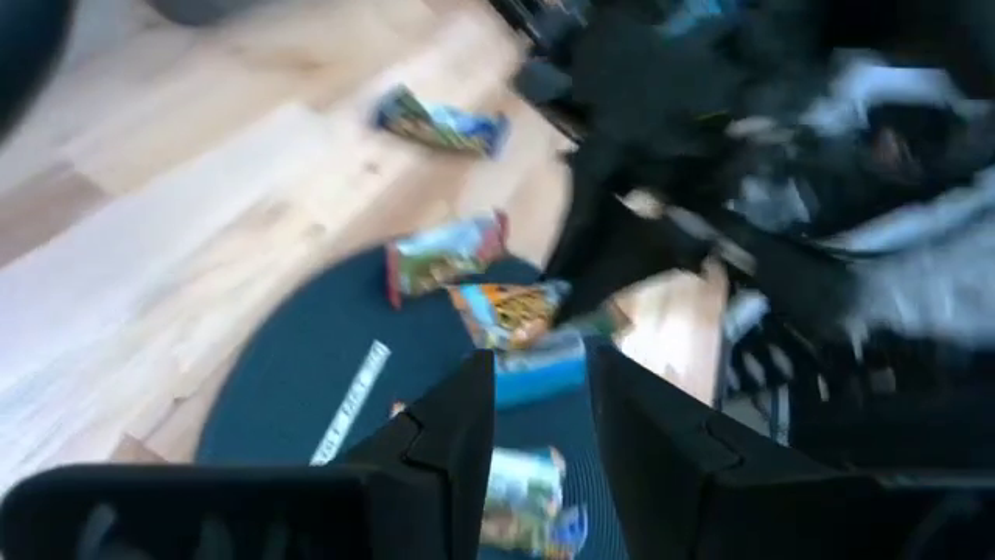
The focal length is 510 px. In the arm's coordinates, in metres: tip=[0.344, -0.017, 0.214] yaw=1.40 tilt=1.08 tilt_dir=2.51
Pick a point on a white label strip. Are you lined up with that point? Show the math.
White label strip: at (367, 374)
Spot straight below the gripper: (247, 502)
Offset right in the image ~ 0.050 m
Offset up in the image ~ 0.080 m
Image right, in the arm's axes = (cos(yaw), sin(yaw)) = (cos(1.40), sin(1.40)) = (0.170, 0.985)
Image up, in the arm's axes = (-sin(yaw), cos(yaw)) = (-0.985, 0.170)
Move = offset right * image right + offset up * image up = 0.050 * (0.170, 0.985) + 0.080 * (-0.985, 0.170) = (-0.070, 0.063) m
New position = tip + move = (0.344, -0.017) + (-0.070, 0.063) = (0.274, 0.046) m
Distance to move = sqrt((-0.070)**2 + 0.063**2) = 0.094 m
Lined up (within 0.02 m)? 0.094 >= 0.02, so no
